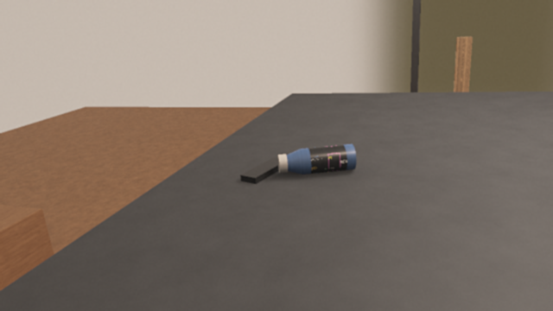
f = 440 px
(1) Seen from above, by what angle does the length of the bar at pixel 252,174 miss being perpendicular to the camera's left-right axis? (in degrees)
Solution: 35°
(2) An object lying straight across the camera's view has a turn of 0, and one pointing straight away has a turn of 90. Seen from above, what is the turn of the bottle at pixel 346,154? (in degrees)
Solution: 6°
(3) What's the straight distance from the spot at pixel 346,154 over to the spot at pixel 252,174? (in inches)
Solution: 6.2 inches
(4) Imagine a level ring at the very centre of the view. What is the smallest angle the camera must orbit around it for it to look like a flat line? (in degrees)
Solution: 18°
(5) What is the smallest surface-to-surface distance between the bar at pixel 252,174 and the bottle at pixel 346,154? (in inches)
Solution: 0.3 inches
